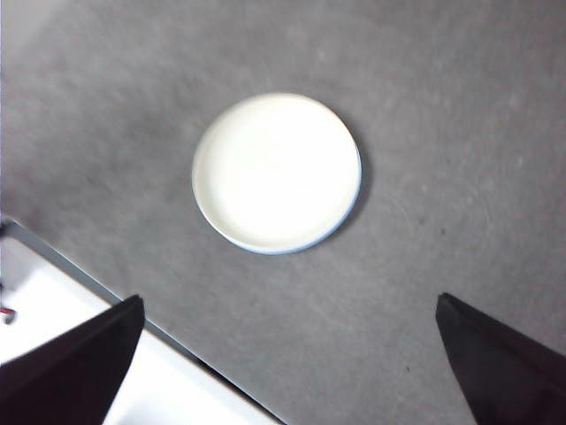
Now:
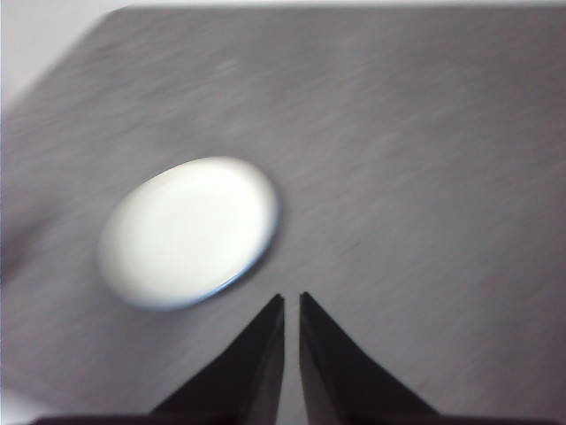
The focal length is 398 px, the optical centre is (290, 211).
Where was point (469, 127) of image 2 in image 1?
out of view
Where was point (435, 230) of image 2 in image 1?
[553, 226]
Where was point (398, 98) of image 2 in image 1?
[548, 41]
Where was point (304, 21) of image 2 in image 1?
out of view
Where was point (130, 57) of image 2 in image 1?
out of view
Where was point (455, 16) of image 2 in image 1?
out of view
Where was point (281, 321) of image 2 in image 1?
on the gripper
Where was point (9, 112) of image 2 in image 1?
out of view
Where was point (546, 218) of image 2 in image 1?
out of view
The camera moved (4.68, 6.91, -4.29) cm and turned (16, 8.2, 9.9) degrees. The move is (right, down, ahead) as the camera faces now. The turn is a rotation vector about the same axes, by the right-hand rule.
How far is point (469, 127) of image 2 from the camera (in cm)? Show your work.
In image 1: out of view, so can't triangulate
Depth by eye ≈ 56.5 cm
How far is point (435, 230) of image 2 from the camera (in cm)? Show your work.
In image 1: (553, 226)
Lens distortion: small
With the camera's turn undone = (553, 226) rotated by (-16, -8.2, -9.9) degrees = (493, 295)
Parallax in y = 295 − 230 = 65 px
Pixels from centre = 295 − 211 = 84 px
Depth = (focal length × move down − pixels from centre × move ahead) ÷ parallax = (398 × 6.91 − 84 × (-4.29)) ÷ 65 = (2750.18 − (-360.36)) ÷ 65 = 3110.54 ÷ 65 = 47.9 cm
